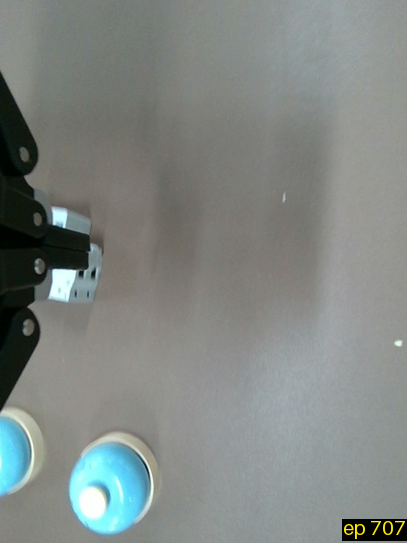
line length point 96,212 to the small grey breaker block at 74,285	70mm
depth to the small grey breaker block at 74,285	274mm
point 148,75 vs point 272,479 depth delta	50mm
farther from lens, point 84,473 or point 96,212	point 96,212
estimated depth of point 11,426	291mm
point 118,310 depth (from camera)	298mm
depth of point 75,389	301mm
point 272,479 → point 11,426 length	206mm
